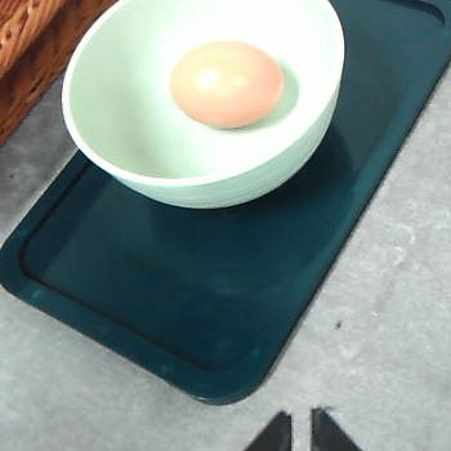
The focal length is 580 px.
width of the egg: 0.058 meters.
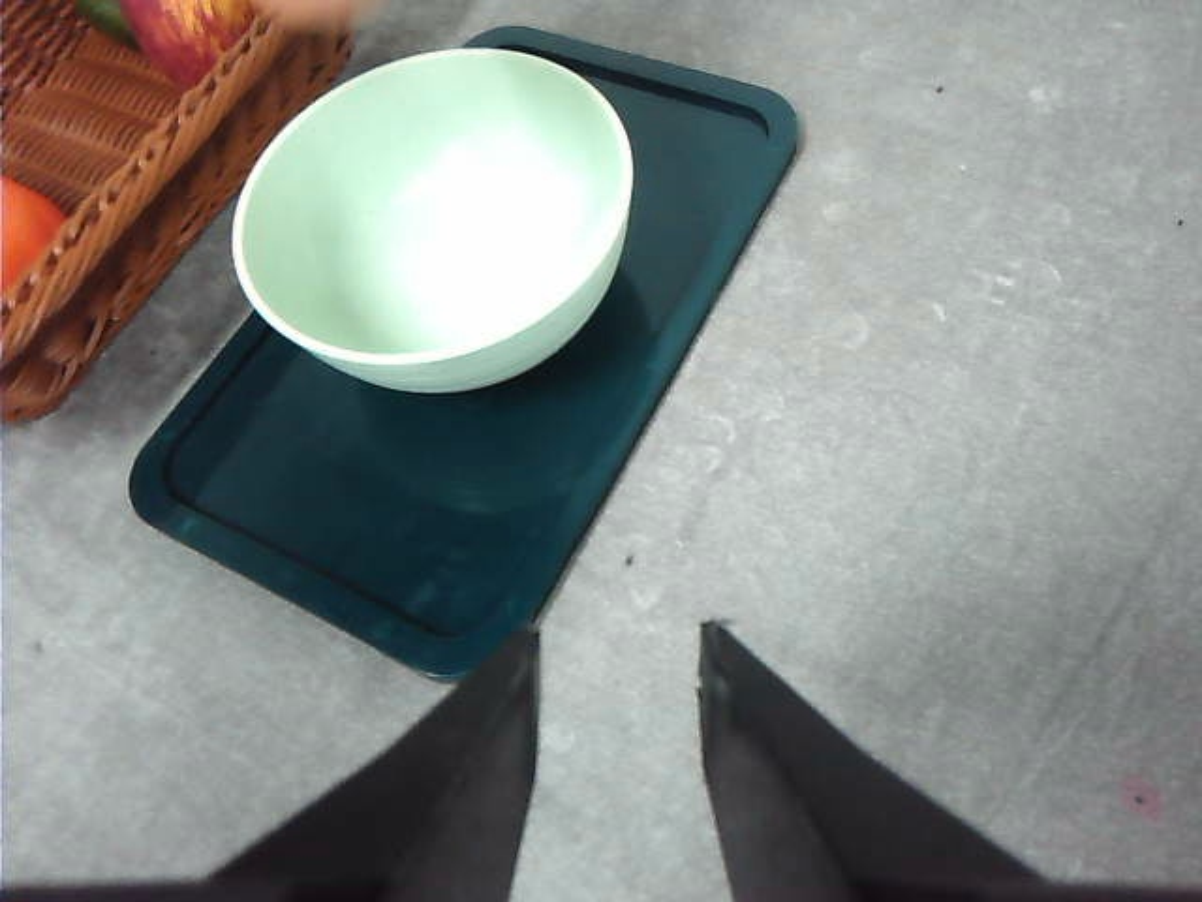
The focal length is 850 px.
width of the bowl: 0.125 meters.
